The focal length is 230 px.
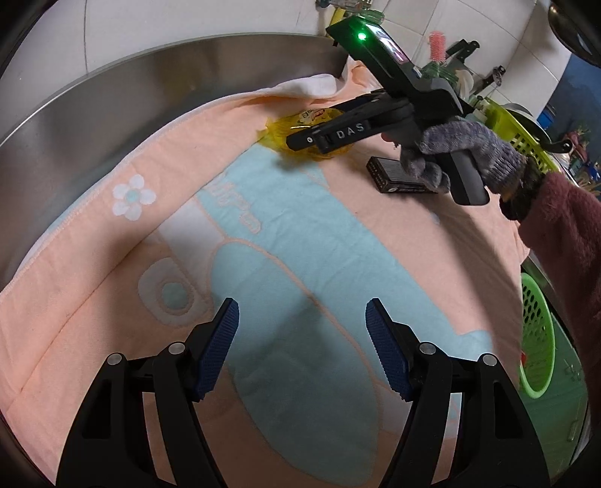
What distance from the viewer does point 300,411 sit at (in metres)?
0.116

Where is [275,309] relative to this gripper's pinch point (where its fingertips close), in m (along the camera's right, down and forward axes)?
(-0.018, 0.010, 0.020)

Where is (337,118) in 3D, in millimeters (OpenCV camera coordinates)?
(30, -106, 176)

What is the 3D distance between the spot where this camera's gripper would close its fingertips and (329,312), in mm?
36

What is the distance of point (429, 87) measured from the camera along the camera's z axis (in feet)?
0.422

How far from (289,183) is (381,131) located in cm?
10.0

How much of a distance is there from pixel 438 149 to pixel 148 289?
9.69 inches

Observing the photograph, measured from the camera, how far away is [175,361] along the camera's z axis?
6.6cm

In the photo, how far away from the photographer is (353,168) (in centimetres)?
25.8

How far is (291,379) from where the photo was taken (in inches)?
5.00

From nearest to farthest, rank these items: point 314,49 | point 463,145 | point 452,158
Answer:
point 463,145 < point 452,158 < point 314,49

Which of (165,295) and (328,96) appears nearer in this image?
(165,295)

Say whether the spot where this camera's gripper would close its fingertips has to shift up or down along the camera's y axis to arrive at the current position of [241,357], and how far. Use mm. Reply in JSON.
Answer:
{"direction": "down", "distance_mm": 36}

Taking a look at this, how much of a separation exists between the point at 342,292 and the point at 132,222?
173 mm

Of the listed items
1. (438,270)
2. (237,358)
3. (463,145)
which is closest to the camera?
(237,358)

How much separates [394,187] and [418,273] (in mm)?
101

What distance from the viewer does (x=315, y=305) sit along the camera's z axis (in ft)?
0.521

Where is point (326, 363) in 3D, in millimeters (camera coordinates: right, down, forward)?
(16, 80, 137)

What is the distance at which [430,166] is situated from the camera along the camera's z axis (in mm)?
191

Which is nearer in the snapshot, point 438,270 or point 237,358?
point 237,358

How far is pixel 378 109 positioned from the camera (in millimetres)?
149

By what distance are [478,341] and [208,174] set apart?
1.036 feet

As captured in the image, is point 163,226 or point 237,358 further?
point 163,226

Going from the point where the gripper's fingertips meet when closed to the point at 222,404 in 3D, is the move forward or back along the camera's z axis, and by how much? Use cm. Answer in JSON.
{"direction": "back", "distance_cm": 2.3}

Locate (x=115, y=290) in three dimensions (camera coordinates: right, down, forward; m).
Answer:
(-0.135, 0.034, 0.123)

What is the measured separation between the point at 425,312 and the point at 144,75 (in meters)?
0.336

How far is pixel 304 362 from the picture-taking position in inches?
5.31
